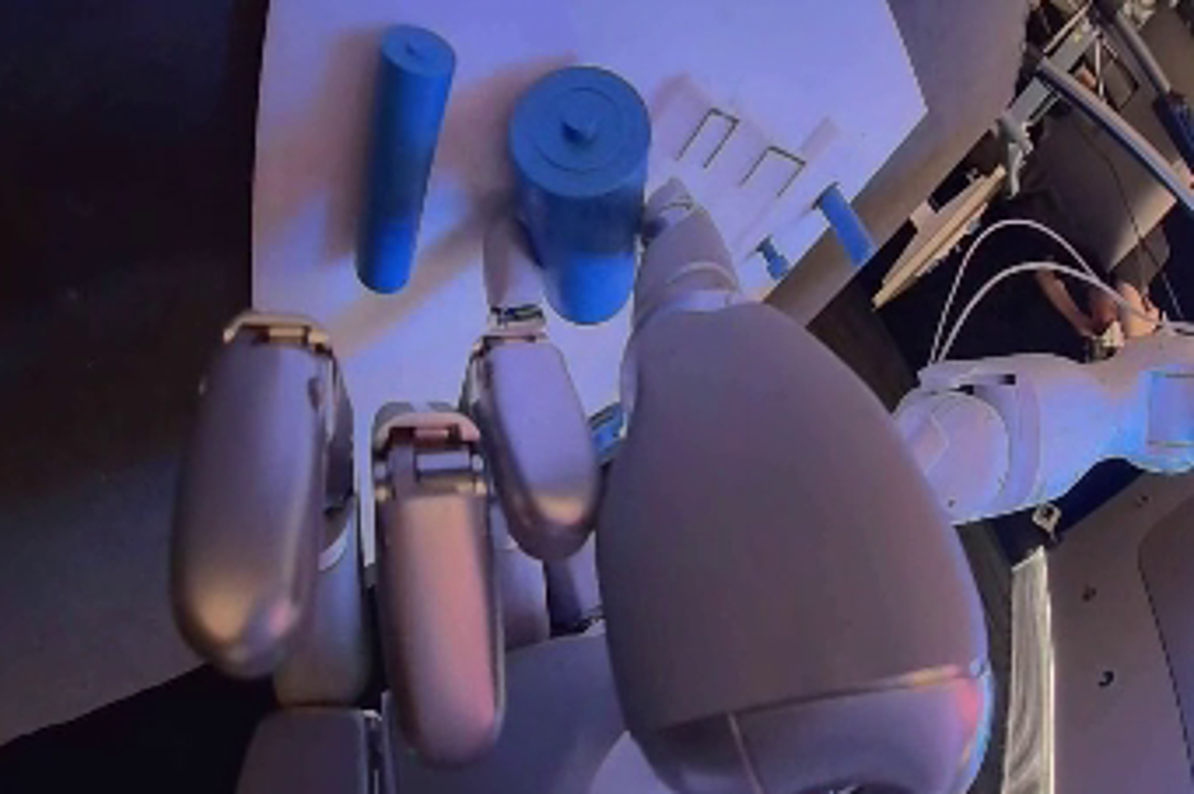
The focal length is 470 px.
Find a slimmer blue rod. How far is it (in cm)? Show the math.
Location: (400, 148)
Edges: (386, 293), (419, 29)
Size in pixels = √((419 − 386)² + (293 − 29)²) = 266 px
Physical size ≈ 5.0 cm
Distance = focal length × physical size / size in pixels = 470 × 5.0 / 266 = 8.8 cm
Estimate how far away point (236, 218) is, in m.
0.082
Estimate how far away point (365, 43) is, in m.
0.076
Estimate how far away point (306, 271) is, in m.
0.104
